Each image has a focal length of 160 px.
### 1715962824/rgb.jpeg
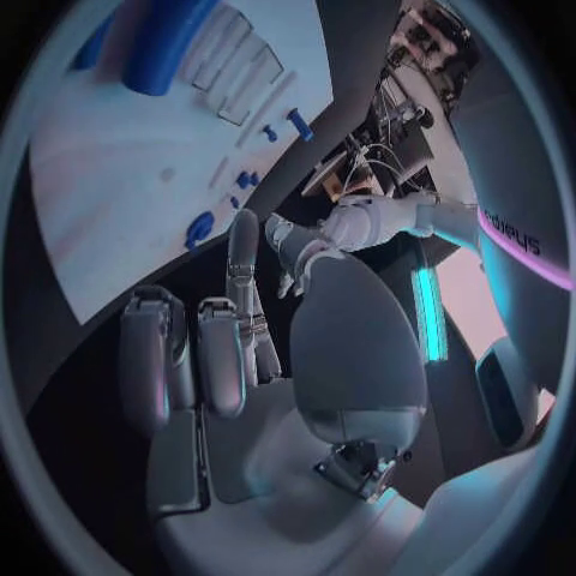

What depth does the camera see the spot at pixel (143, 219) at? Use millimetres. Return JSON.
{"result_mm": 141}
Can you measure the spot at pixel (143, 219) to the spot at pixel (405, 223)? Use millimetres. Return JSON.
{"result_mm": 574}
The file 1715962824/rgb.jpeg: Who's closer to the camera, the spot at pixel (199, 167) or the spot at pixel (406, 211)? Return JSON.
{"result": "spot at pixel (199, 167)"}
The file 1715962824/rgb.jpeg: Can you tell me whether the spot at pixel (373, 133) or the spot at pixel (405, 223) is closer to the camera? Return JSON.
{"result": "spot at pixel (405, 223)"}
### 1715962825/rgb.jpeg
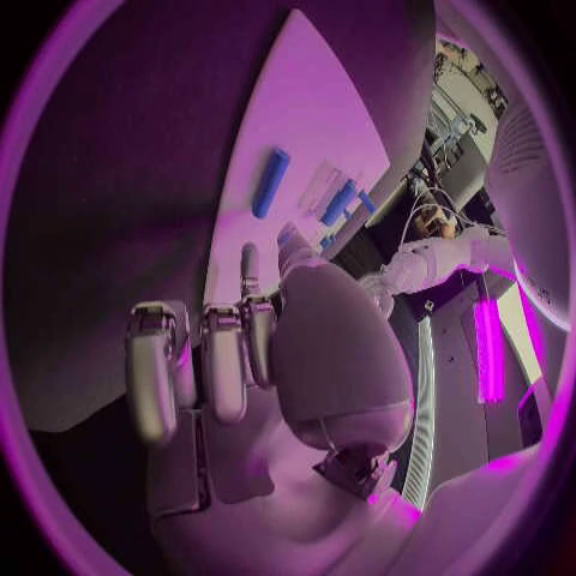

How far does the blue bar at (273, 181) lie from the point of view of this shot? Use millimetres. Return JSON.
{"result_mm": 111}
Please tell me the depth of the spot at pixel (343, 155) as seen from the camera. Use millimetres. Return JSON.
{"result_mm": 165}
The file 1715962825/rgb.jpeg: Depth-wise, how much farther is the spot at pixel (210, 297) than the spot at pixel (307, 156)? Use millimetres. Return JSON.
{"result_mm": 79}
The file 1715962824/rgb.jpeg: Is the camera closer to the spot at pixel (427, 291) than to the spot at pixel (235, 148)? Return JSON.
{"result": false}
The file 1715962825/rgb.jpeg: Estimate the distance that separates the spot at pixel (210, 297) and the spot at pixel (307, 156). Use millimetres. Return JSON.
{"result_mm": 185}
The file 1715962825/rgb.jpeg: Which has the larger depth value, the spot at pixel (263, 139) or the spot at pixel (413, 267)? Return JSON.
{"result": "spot at pixel (413, 267)"}
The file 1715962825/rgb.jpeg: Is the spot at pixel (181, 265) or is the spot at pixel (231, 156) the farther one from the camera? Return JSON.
{"result": "spot at pixel (181, 265)"}
